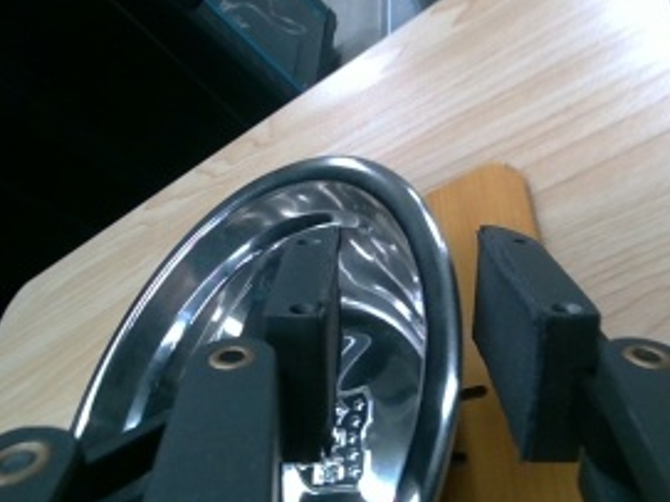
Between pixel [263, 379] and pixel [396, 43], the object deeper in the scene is pixel [396, 43].
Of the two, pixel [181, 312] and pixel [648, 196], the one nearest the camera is pixel [648, 196].
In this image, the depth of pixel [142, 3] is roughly 111.6 cm.
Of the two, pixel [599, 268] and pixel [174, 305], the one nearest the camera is pixel [599, 268].
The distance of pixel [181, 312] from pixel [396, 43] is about 16.2 cm.
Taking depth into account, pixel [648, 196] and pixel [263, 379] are 11.3 cm apart.
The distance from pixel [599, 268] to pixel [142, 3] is 120.3 cm.
